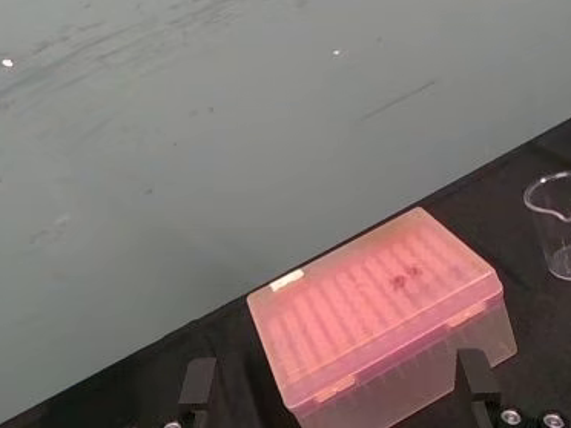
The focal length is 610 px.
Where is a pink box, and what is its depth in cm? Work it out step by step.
Position in the image: (376, 321)
Opposite edges: (277, 384), (495, 271)
Span in the image = sqrt((495 - 277)^2 + (384 - 271)^2) = 246 px
Physical span ≈ 11.3 cm
Distance = focal length * physical span / span in the image = 610 * 11.3 / 246 = 28.0 cm
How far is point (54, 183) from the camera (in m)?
0.606
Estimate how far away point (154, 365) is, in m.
0.429
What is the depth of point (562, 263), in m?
0.328
